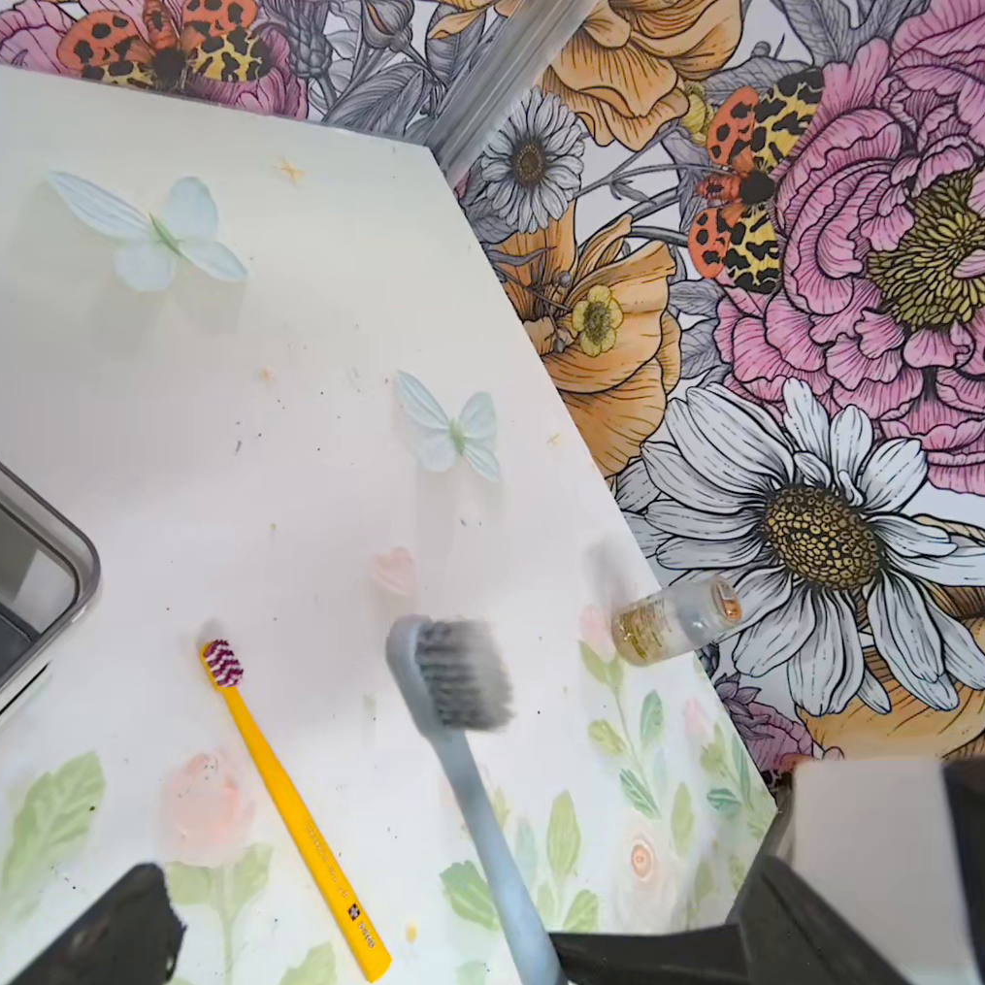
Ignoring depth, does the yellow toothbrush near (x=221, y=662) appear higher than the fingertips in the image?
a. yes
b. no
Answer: a
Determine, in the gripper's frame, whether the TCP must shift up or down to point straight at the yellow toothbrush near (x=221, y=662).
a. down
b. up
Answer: a
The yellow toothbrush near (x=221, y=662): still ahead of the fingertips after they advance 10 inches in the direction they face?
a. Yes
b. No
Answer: b
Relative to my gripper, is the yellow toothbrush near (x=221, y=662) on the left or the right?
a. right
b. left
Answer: b
